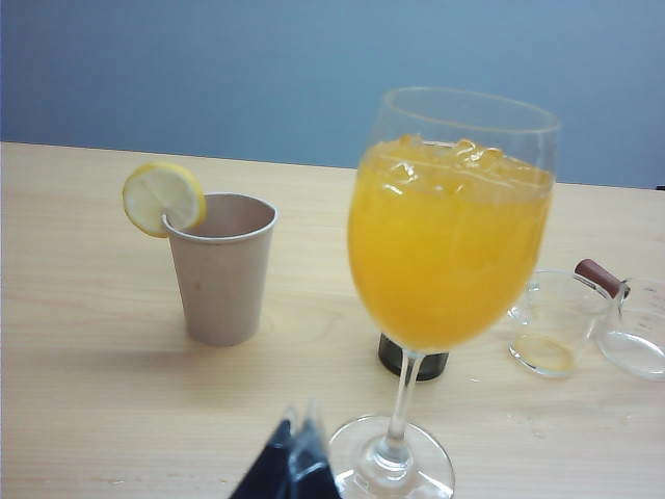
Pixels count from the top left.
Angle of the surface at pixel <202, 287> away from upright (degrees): 8
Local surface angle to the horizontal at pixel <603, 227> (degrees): 0
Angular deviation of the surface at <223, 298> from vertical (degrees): 7
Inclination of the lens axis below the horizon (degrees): 28
